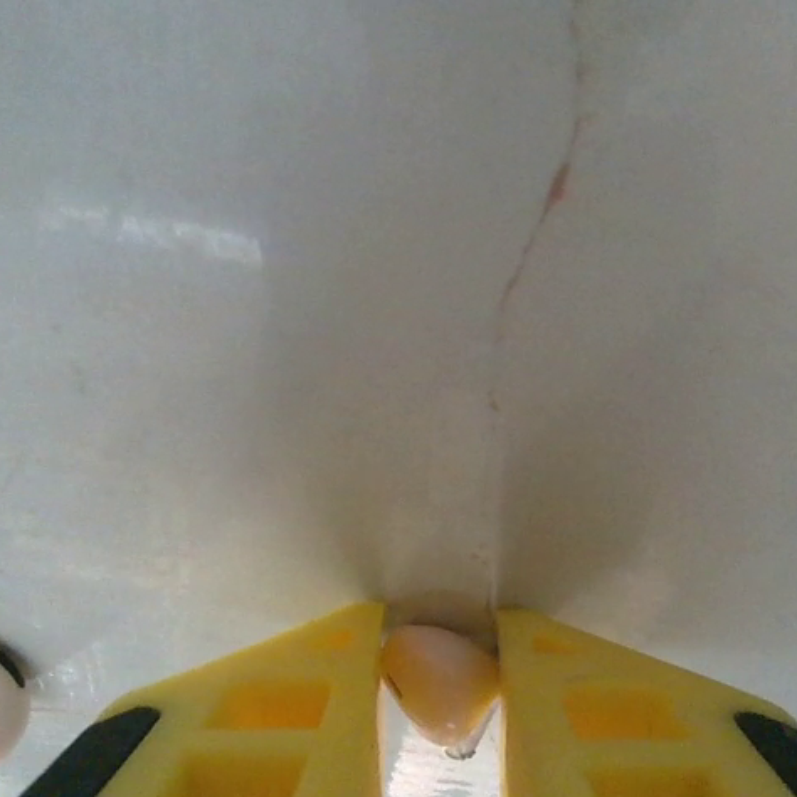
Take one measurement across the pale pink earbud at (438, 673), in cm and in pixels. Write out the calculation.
Real size ≈ 1.3 cm
Edge pixels: (415, 725), (457, 633)
Size in the image = √((457 - 415)² + (725 - 633)²) = 101 px
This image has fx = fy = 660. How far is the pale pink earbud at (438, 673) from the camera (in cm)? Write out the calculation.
Depth = focal length · real size / size in the image = 660 · 1.3 / 101 = 8.5 cm
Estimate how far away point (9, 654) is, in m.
0.11
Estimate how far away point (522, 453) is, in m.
0.07
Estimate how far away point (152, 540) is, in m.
0.09
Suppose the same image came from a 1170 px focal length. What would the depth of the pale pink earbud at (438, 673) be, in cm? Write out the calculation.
Depth = focal length · real size / size in the image = 1170 · 1.3 / 101 = 15.1 cm
